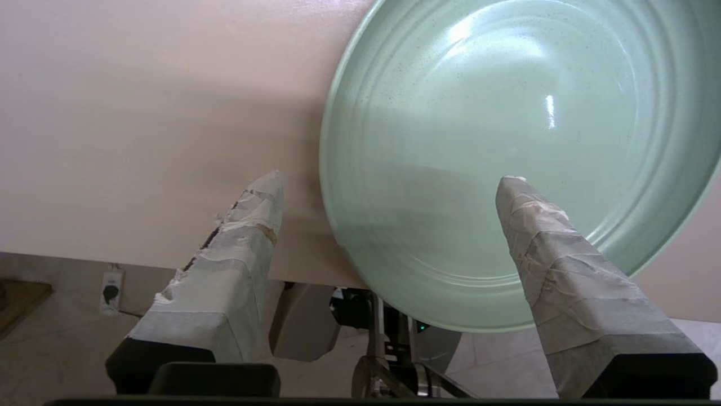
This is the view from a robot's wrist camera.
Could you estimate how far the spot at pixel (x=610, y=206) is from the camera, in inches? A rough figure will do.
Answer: 9
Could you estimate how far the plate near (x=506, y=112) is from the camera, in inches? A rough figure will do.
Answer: 8
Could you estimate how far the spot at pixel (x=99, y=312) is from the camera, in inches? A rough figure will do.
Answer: 48
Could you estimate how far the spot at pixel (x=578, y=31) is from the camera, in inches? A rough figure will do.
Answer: 7
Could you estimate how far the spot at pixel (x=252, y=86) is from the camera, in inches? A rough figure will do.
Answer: 7
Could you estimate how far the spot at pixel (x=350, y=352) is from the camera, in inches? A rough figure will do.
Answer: 55
